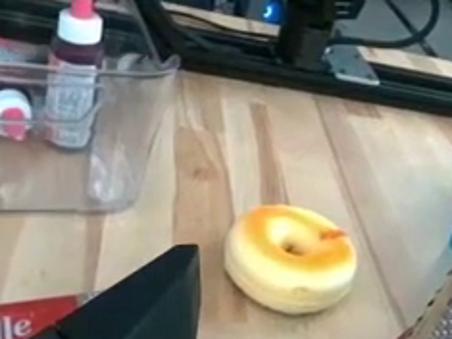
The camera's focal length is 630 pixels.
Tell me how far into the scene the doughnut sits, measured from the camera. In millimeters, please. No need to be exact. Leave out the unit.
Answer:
376
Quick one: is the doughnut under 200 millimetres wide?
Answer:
yes
